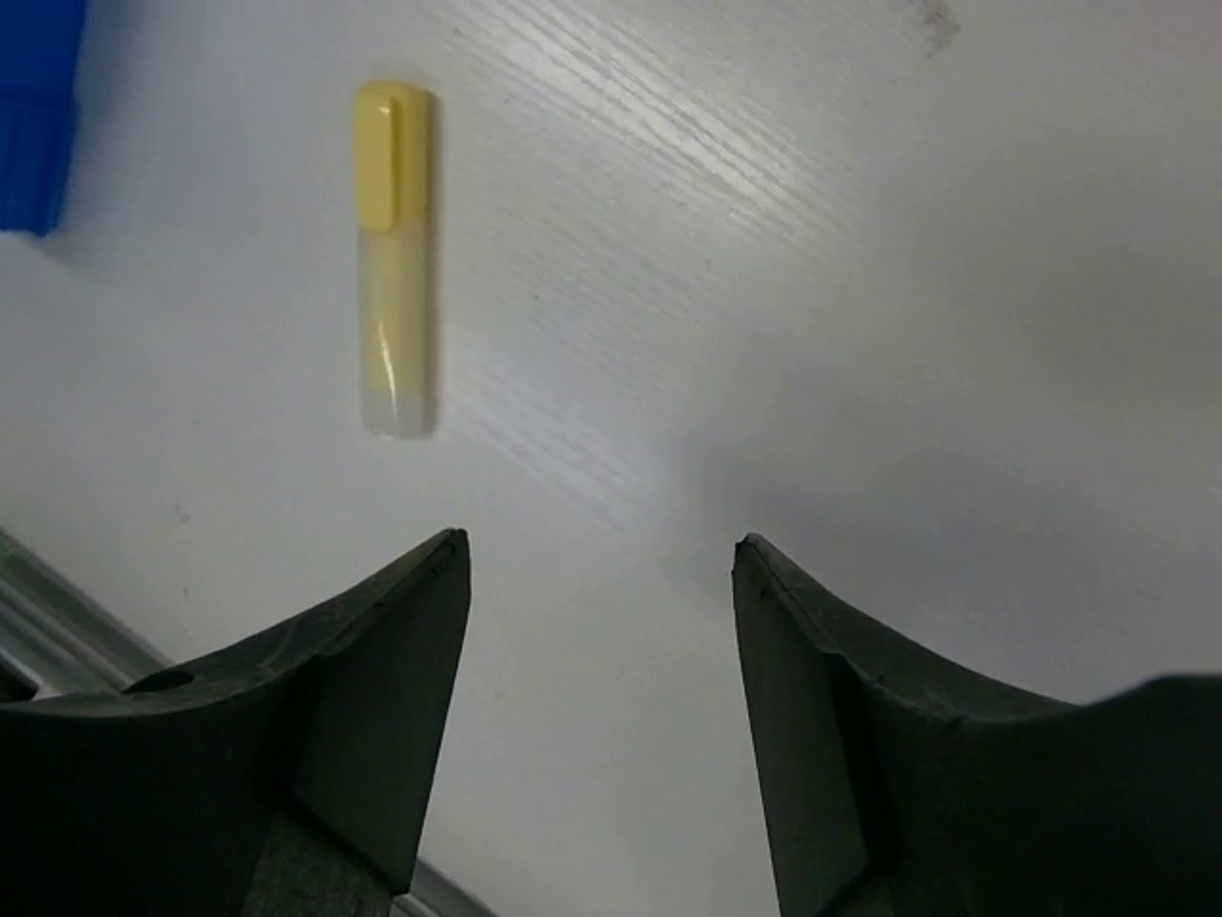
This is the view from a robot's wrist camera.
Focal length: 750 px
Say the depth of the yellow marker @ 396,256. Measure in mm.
248
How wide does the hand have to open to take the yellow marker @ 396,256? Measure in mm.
25
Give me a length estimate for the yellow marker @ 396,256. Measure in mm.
119
